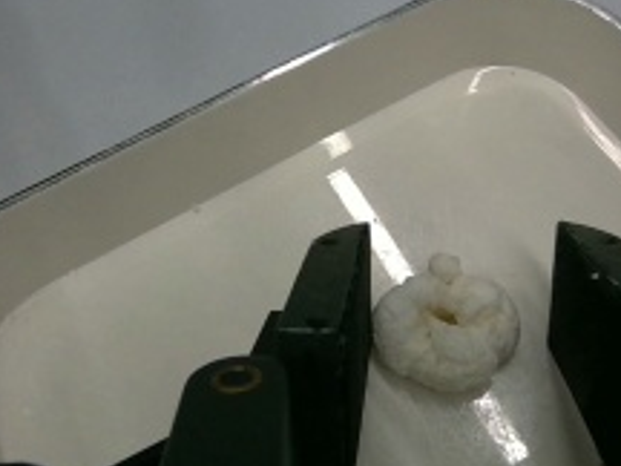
line length the surface at (133, 257) to the tray near (159, 133): 2.6 cm.
nearer to lens (the surface at (472, 412) / the surface at (429, 107)): The surface at (472, 412).
the tray near (159, 133) camera range: 12.1 cm.
the surface at (283, 188) camera range: 13.1 cm.
line length the surface at (429, 107) to the surface at (472, 412): 6.6 cm.
front-most of the surface at (133, 257), the surface at (352, 395): The surface at (352, 395).
